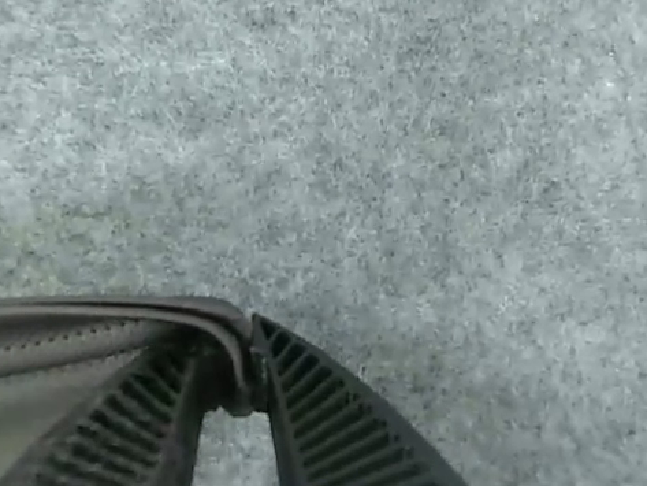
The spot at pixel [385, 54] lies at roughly 6.4 in from the camera.
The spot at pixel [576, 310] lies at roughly 6.5 in from the camera.
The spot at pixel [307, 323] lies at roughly 6.0 in from the camera.
